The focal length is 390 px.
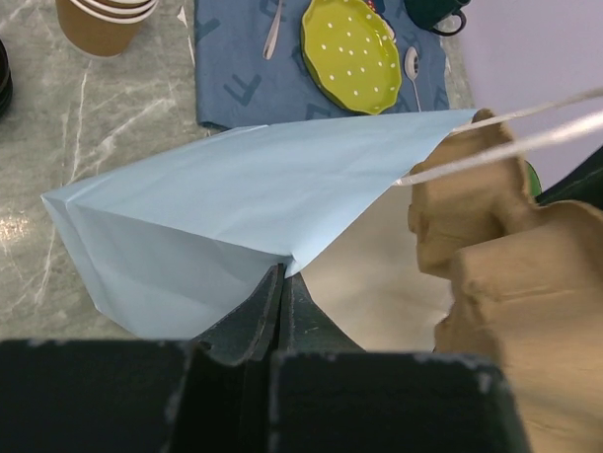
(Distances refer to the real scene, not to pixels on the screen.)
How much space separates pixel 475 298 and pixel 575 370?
0.128 feet

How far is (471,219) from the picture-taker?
20.1cm

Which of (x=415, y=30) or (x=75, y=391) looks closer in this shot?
(x=75, y=391)

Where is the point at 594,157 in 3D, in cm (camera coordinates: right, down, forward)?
(14.2, -3.3, 18.5)

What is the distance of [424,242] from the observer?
23.0cm

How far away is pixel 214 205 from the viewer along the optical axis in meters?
0.191

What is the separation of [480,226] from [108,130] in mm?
367

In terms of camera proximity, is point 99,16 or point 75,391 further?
point 99,16

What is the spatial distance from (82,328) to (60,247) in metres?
0.079

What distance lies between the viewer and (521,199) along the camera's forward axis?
0.178 metres

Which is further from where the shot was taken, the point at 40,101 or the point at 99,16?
the point at 40,101

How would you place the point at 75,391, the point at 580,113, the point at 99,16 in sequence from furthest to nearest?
the point at 580,113 > the point at 99,16 > the point at 75,391

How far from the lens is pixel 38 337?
340 millimetres

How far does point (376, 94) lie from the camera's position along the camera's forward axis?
620 millimetres

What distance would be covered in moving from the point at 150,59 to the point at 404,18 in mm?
493

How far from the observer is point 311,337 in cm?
8.1

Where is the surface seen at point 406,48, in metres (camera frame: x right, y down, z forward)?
(0.186, -0.316, 0.685)

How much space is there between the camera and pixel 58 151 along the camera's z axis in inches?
14.56

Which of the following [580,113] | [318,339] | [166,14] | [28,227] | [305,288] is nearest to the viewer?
[318,339]

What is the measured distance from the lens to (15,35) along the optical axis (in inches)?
14.36

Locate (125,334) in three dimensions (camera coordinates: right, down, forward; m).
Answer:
(-0.173, 0.106, 0.377)

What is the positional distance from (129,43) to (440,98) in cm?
55.1

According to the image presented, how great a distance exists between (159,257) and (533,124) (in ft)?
2.612
